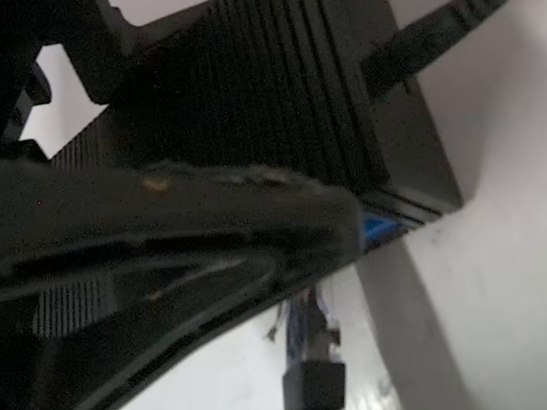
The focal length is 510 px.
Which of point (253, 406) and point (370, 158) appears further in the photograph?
point (253, 406)

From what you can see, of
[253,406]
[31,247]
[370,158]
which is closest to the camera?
[31,247]

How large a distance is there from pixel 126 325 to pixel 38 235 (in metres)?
0.03

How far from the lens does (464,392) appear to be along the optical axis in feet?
0.33

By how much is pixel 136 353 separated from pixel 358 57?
6.2cm

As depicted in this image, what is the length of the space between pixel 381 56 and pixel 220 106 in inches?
1.59

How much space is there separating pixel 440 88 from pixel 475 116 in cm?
1.1

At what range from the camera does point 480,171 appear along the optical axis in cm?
10.2

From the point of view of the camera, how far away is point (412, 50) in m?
0.09

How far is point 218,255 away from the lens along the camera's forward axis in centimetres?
7.3

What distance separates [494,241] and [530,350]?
1.9cm

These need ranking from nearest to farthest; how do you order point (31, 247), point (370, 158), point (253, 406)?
point (31, 247) → point (370, 158) → point (253, 406)

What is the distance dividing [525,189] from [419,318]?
3.3cm

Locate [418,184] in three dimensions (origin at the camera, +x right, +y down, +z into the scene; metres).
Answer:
(0.027, -0.004, 0.092)

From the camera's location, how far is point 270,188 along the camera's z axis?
73mm

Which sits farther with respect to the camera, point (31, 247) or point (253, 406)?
point (253, 406)

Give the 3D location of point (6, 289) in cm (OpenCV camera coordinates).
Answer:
(-3.1, 0.9, 6.5)

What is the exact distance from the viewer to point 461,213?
0.10 m

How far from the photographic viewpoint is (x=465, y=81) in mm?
106

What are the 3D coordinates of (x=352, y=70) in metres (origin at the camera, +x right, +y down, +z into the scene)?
(0.015, -0.024, 0.093)

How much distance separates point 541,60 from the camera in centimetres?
9.5

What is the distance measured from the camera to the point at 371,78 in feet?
0.30
